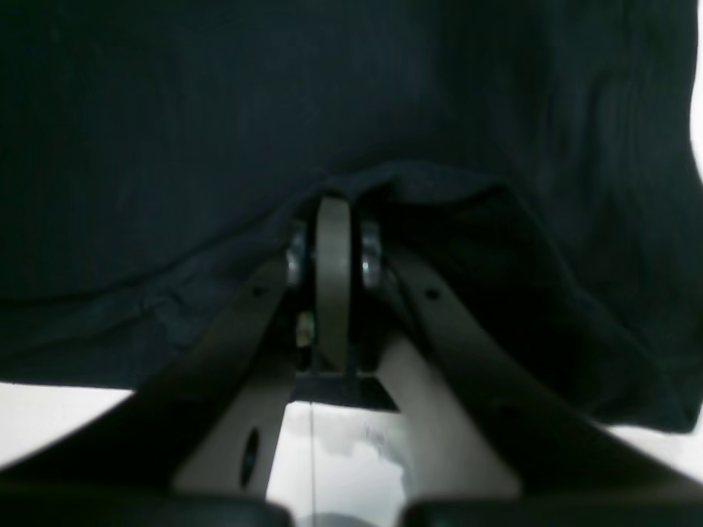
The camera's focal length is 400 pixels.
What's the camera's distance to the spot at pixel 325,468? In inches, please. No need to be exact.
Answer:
The camera sees the spot at pixel 325,468 at a depth of 9 in.
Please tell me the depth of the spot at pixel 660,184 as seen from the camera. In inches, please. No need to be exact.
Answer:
From the viewpoint of this photo, the spot at pixel 660,184 is 6 in away.
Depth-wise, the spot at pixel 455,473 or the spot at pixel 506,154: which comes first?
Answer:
In the depth comparison of the spot at pixel 455,473 and the spot at pixel 506,154, the closer one is the spot at pixel 455,473.
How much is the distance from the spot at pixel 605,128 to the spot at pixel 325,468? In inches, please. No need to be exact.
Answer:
The spot at pixel 605,128 and the spot at pixel 325,468 are 8 in apart.
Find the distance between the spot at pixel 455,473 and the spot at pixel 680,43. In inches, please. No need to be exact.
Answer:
The direct distance between the spot at pixel 455,473 and the spot at pixel 680,43 works out to 7 in.
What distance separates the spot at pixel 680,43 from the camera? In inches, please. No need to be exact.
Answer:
The scene depth at the spot at pixel 680,43 is 6 in.
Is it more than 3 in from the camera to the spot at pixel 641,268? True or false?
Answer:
true
